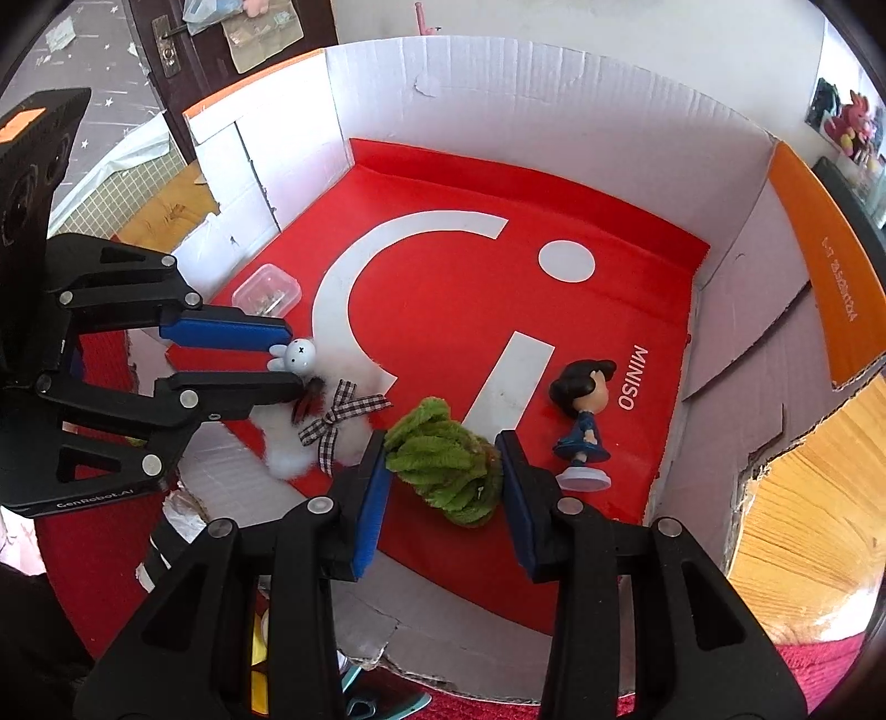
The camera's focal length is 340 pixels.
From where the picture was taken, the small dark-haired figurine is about 118 mm away.
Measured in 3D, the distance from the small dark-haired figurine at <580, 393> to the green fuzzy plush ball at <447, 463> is 57 mm.
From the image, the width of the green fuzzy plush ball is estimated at 25 mm.
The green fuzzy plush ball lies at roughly 94 mm from the camera.
